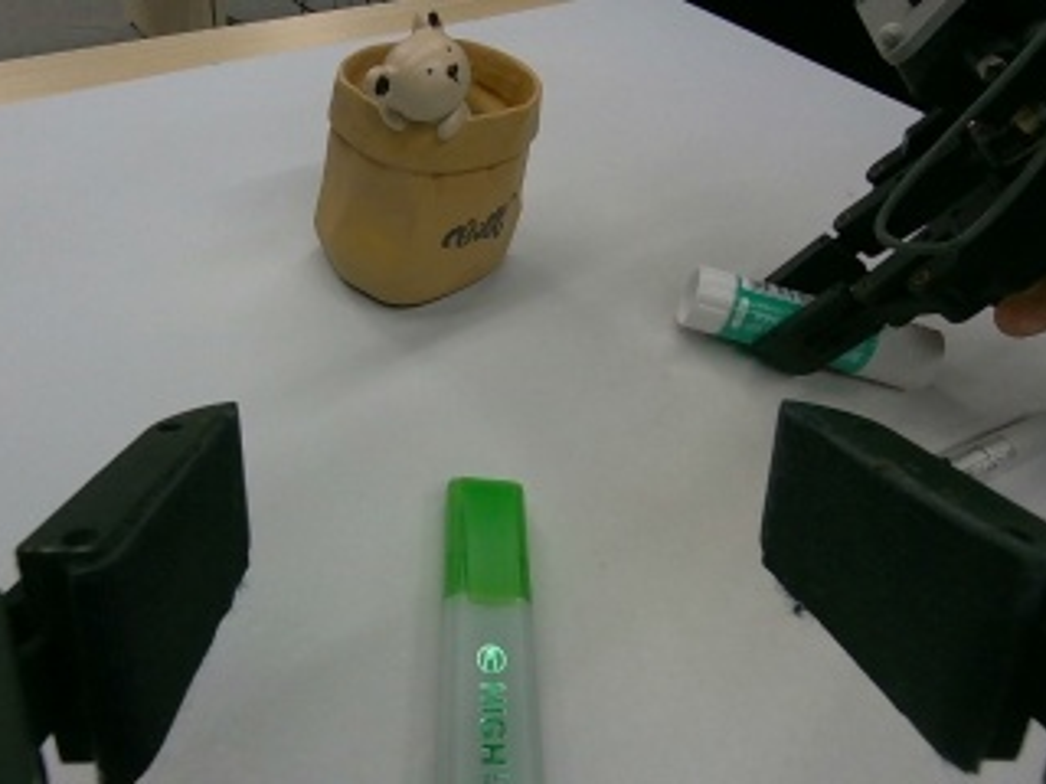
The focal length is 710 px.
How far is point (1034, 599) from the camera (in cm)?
6.3
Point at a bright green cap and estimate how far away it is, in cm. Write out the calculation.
Position in the image: (488, 527)
Endpoints: (446, 540), (524, 540)
Span in the image = 524 - 446 = 78 px
Physical span ≈ 2.2 cm
Distance = focal length * physical span / span in the image = 710 * 2.2 / 78 = 20.0 cm
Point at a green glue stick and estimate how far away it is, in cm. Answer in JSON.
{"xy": [733, 308], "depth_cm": 27.7}
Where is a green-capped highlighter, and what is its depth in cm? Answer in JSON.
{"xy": [488, 756], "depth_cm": 16.2}
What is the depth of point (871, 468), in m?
0.08
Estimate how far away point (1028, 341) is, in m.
0.32
